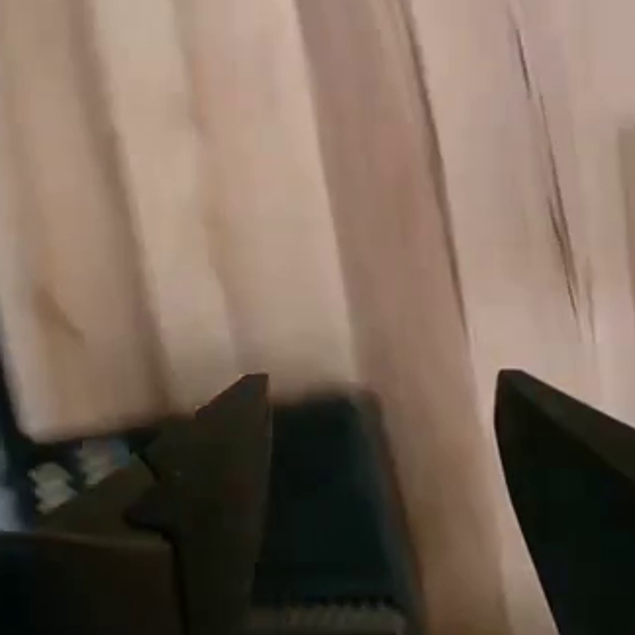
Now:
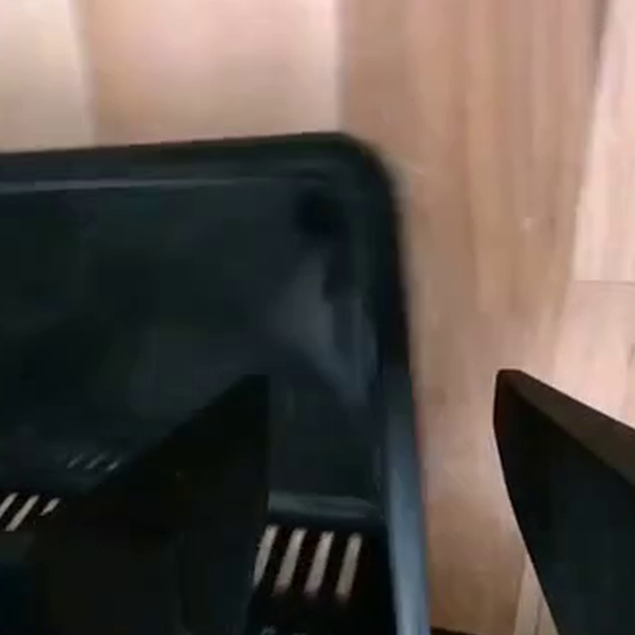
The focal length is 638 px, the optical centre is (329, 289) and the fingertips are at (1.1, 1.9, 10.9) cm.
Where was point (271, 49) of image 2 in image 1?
[314, 331]
